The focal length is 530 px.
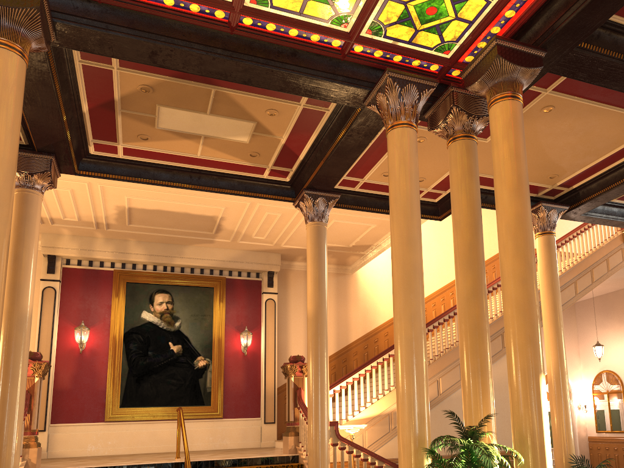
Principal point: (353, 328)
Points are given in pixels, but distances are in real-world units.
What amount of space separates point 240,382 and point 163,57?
27.7ft

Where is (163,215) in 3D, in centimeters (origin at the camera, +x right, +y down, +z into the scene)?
(-390, -229, 1074)

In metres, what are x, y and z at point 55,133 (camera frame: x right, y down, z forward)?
(-3.93, -2.54, 6.91)

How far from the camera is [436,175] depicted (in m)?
9.17

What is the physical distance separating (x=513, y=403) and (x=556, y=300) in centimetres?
507

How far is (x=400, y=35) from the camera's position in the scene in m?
5.77

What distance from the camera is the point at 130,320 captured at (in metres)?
12.2

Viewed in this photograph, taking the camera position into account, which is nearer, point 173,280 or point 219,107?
point 219,107

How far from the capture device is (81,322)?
1156 centimetres

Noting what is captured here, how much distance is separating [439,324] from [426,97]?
5.66 metres

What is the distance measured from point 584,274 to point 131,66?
425 inches

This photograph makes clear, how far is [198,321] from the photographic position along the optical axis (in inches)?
501

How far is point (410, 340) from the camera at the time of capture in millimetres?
5576

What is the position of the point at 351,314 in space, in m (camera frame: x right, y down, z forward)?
(-0.06, -0.39, 14.56)

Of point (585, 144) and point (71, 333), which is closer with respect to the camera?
point (585, 144)

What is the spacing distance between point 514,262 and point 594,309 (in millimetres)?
13118

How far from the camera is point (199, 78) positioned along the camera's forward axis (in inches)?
251

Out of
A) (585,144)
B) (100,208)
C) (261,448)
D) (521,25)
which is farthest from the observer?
(261,448)

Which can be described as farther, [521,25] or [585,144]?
[585,144]

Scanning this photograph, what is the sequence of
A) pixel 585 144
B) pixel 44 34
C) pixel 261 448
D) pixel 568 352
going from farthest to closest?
pixel 568 352 > pixel 261 448 > pixel 585 144 > pixel 44 34

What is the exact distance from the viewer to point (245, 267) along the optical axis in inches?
513

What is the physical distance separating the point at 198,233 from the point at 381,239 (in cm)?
419

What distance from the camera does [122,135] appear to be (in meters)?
7.57
